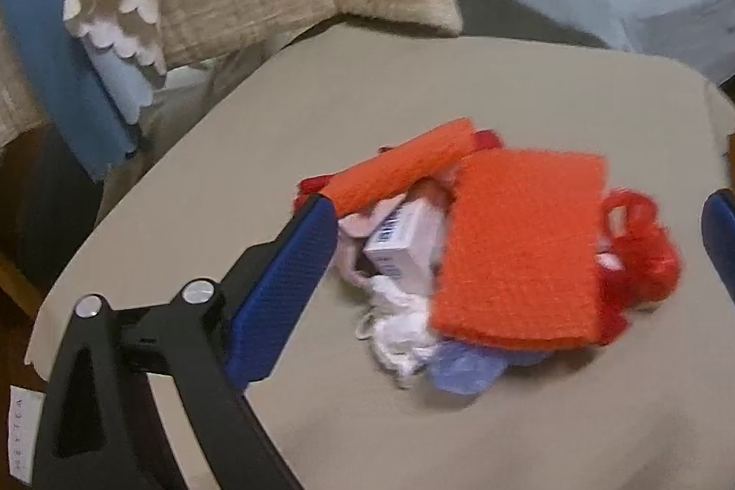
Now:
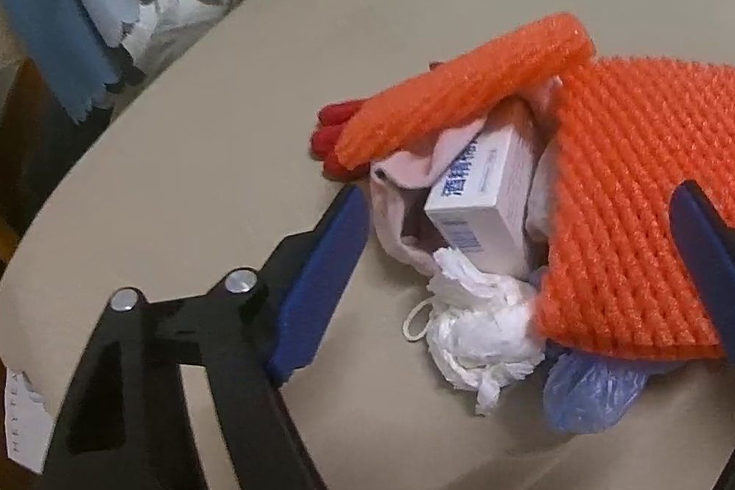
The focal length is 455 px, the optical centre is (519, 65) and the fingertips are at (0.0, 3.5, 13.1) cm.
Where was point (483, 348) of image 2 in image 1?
[399, 337]
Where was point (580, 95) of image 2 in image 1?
[468, 177]
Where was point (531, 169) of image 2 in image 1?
[439, 225]
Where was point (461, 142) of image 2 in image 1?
[390, 208]
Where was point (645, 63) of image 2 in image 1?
[516, 154]
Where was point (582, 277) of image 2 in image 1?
[457, 292]
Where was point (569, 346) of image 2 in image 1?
[450, 336]
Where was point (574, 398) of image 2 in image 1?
[454, 371]
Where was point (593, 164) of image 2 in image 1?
[471, 222]
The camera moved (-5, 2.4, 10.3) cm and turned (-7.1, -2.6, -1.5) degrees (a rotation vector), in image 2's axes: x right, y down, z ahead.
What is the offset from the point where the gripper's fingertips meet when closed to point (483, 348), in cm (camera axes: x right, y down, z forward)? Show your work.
In image 1: (399, 337)
Lens distortion: too large to triangulate
Depth by eye ≈ 14.7 cm
Right of the camera ≈ -1.4 cm
Down from the camera ≈ 10.7 cm
Offset = (right, down, depth) - fingertips = (-1.4, 10.7, 14.7) - (0.0, 3.5, 13.1) = (-1.4, 7.2, 1.6) cm
Would closing now pinch that exact spot? no
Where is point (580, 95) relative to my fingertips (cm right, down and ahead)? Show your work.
In image 1: (468, 177)
Lens distortion: small
Without the rotation = (468, 177) rotated by (7.1, 2.6, 1.5) degrees = (488, 117)
Disparity in x = 488 - 580 = -92 px
Pixels from centre = 488 - 519 = -31 px
Depth = (focal length · move right - pixels from centre · move ahead) / disparity = (455 · (-5) - (-31) · 10.3) / (-92) = (-2275 - (-319.3)) / (-92) = -1955.7 / (-92) = 21.3 cm
Right of the camera = (x - centre x) · depth / focal length = (580 - 519) · 21.3 / 455 = 2.9 cm
Down from the camera = (y - centre y) · depth / focal length = (95 - 65) · 21.3 / 455 = 1.4 cm
Offset = (right, down, depth) - fingertips = (2.9, 1.4, 21.3) - (0.0, 3.5, 13.1) = (2.9, -2.1, 8.2) cm
Would closing now pinch that exact spot? no
